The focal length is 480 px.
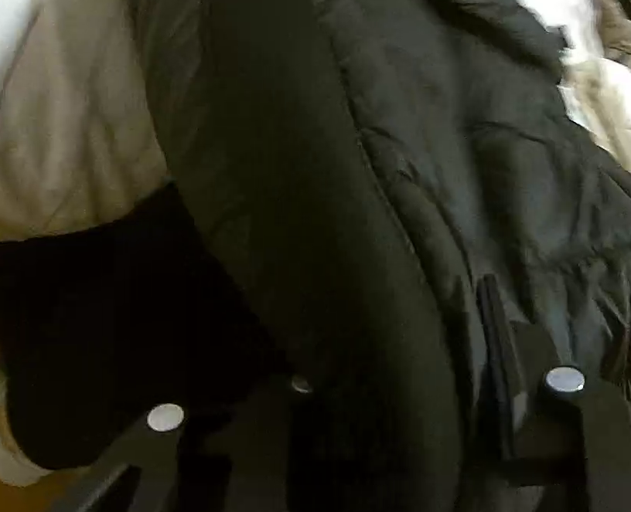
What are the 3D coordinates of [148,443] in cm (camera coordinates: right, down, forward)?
(-3.2, 3.5, 8.0)

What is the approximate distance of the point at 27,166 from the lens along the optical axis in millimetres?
194

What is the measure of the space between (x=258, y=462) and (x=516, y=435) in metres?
0.05

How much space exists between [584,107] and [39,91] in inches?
34.97

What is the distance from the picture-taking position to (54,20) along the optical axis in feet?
0.54

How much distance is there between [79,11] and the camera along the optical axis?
17.3 centimetres

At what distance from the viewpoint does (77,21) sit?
174 millimetres

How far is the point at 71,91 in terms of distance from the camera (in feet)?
0.60

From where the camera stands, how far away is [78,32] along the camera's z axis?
0.17 meters

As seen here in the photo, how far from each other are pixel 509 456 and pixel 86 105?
0.20m

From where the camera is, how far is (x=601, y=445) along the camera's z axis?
0.209 ft

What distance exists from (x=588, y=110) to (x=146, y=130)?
840 millimetres

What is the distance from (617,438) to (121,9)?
0.765ft

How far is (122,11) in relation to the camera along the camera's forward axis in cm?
18.7

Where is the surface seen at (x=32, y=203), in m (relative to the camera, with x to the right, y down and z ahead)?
(-0.147, -0.019, 0.214)

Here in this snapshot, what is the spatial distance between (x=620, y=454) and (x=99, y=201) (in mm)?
233

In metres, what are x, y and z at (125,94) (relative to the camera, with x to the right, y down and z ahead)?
(-0.089, -0.067, 0.197)

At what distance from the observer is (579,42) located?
907 mm
